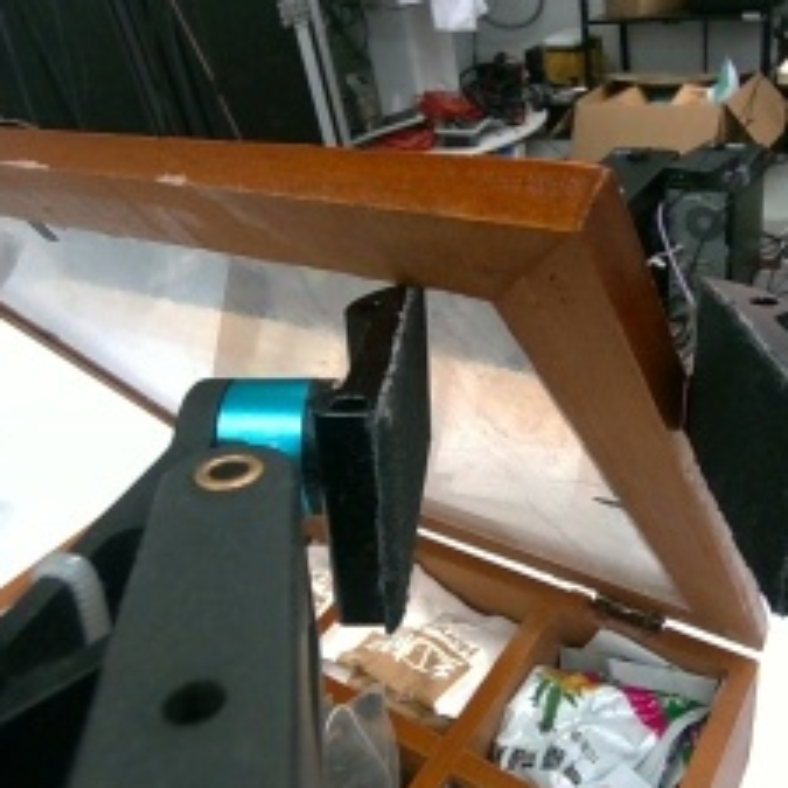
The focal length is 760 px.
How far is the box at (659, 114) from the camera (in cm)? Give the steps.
Real size ≈ 66.9 cm
Edge pixels: (573, 121), (785, 104)
Size in the image = √((785 − 573)² + (121 − 104)²) = 213 px
Depth = focal length × real size / size in the image = 760 × 66.9 / 213 = 238.7 cm
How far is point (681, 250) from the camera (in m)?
1.671
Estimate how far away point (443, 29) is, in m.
2.855
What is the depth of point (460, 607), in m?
0.267
